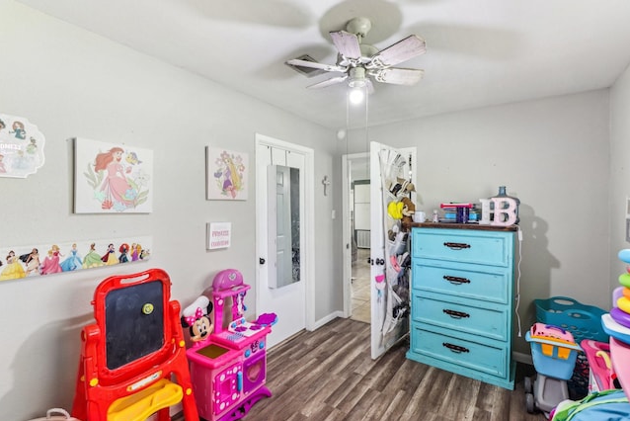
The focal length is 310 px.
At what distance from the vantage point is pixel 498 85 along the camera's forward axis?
248 centimetres

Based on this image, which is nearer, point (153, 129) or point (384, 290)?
point (153, 129)

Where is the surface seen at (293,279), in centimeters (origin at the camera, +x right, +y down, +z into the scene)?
(-23, 74, 329)

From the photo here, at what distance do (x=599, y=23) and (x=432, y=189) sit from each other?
187 cm

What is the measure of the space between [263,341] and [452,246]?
5.79 ft

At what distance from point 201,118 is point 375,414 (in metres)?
2.49

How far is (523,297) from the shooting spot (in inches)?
112

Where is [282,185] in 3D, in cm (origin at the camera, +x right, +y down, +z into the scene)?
(-33, -26, 317)

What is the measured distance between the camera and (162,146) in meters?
2.09

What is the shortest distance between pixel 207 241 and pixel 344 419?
5.20ft

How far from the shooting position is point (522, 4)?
148cm

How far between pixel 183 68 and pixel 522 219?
313cm

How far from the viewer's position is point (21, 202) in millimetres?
1517

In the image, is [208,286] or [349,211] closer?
[208,286]

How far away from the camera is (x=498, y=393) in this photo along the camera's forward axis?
7.68 feet

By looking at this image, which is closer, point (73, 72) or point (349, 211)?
point (73, 72)

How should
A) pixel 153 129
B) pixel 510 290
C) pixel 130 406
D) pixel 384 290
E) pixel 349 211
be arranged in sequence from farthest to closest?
1. pixel 349 211
2. pixel 384 290
3. pixel 510 290
4. pixel 153 129
5. pixel 130 406

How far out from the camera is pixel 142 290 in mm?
1718

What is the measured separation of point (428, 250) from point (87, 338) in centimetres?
251

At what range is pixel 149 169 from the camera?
6.57 feet

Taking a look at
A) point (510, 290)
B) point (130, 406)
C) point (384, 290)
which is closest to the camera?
point (130, 406)

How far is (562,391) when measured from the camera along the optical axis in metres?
2.08

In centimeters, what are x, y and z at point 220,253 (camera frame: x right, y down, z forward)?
(-77, 35, 250)
